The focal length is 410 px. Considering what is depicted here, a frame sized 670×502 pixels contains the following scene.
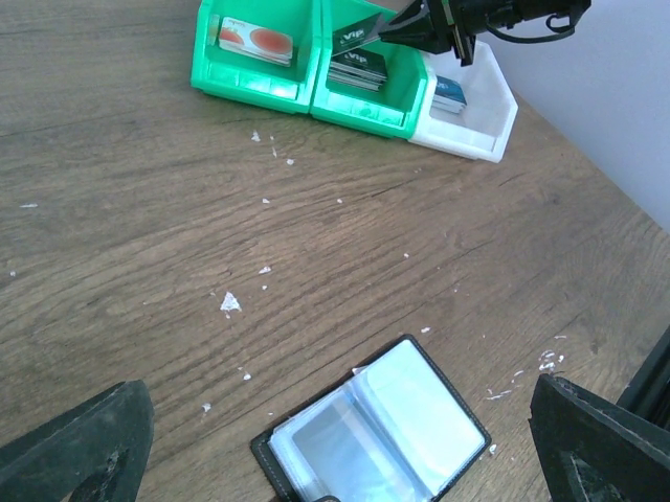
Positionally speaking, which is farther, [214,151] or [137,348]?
[214,151]

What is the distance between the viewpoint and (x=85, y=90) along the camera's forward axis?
38.7 centimetres

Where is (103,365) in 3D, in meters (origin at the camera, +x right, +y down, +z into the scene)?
(-0.152, 0.072, 0.262)

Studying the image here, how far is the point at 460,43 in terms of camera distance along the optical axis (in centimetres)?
44.2

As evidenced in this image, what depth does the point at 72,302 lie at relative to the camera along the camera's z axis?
0.277m

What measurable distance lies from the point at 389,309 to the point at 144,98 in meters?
0.317

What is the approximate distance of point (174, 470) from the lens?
24.3 cm

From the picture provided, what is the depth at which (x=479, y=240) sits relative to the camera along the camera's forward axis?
1.476ft

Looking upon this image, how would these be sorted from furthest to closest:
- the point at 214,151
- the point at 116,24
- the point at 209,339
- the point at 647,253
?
the point at 647,253
the point at 116,24
the point at 214,151
the point at 209,339

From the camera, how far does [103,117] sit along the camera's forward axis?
37.6cm

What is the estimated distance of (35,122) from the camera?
13.70 inches

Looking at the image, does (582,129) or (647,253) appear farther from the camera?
(582,129)

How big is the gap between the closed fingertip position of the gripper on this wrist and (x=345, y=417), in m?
0.204

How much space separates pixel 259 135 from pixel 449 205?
0.224 meters

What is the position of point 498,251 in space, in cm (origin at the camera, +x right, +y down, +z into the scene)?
(17.5, -0.3, 45.0)

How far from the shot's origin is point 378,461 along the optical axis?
0.274 meters

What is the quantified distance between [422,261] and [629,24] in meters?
0.516

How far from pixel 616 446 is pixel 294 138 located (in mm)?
419

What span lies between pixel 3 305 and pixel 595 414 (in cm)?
32.4

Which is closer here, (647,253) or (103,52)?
(103,52)

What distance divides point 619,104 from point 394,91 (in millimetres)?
384

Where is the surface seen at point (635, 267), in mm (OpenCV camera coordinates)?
(381, 16, 521)

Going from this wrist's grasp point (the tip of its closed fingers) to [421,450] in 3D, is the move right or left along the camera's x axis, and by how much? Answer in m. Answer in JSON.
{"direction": "right", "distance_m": 0.058}

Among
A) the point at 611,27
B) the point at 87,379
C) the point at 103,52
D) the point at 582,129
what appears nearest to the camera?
the point at 87,379

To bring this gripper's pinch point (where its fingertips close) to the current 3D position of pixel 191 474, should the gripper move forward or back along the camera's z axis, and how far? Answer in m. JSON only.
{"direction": "forward", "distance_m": 0.150}

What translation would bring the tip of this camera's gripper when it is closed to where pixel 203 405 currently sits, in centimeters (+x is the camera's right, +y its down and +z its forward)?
(-9.0, 6.5, 17.3)

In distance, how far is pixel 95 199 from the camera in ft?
1.071
